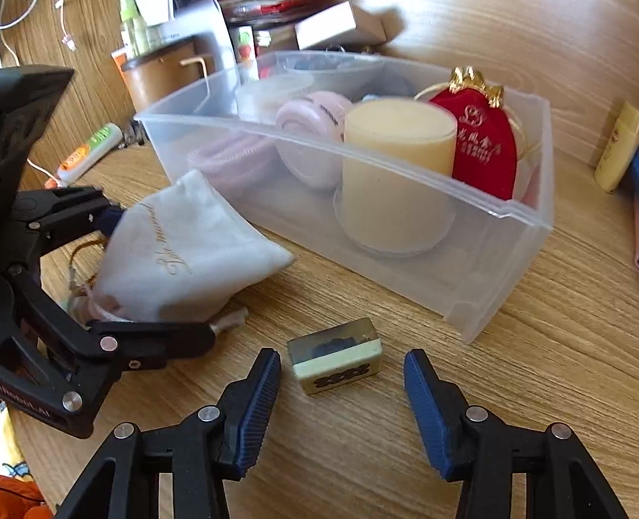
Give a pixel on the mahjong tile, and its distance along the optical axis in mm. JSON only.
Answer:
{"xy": [336, 356], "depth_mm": 103}

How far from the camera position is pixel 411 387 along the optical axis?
97 millimetres

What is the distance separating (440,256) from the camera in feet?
0.34

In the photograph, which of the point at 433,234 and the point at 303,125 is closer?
the point at 433,234

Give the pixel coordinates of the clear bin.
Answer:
[490,233]

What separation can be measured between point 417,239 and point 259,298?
0.09 metres

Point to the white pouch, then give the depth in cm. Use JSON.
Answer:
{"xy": [186, 248], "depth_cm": 12.4}

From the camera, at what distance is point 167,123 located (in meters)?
0.15

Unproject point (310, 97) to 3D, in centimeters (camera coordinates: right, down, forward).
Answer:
(-0.7, -9.5, 15.6)

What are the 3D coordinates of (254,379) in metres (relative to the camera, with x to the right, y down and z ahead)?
(-0.022, 0.040, 0.093)

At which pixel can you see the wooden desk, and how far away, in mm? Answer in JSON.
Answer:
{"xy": [562, 397], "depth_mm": 96}

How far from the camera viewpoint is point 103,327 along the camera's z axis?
87mm

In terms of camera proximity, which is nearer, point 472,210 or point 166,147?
point 472,210

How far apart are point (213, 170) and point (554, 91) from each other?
0.33 metres

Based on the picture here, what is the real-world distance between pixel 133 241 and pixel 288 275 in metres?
0.08

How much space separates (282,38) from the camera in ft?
0.83

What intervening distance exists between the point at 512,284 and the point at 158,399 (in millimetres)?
159

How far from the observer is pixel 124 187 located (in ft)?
0.82

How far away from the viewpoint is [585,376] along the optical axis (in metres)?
0.10

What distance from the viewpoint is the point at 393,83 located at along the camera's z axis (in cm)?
20.9

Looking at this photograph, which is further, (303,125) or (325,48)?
(325,48)
